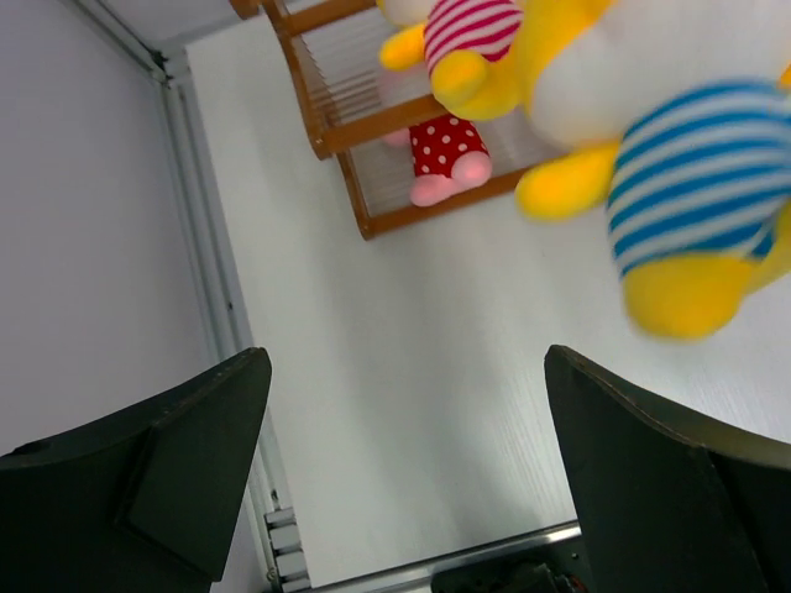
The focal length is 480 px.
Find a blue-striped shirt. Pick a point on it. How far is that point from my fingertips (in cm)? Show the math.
Where the fingertips would meet: pixel (404, 359), depth ≈ 14.9 cm
Blue-striped shirt: pixel (701, 184), depth ≈ 16.5 cm
Ahead = object depth - fingertip depth = 16.5 - 14.9 = 1.6 cm
Right of the fingertips ≈ 10.2 cm
Down from the fingertips ≈ -5.8 cm
Distance = sqrt(ahead^2 + right^2 + down^2) = sqrt(1.6^2 + 10.2^2 + (-5.8)^2) = 11.8 cm
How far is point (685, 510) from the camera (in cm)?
7.3
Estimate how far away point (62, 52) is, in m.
0.512
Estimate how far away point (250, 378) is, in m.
0.133
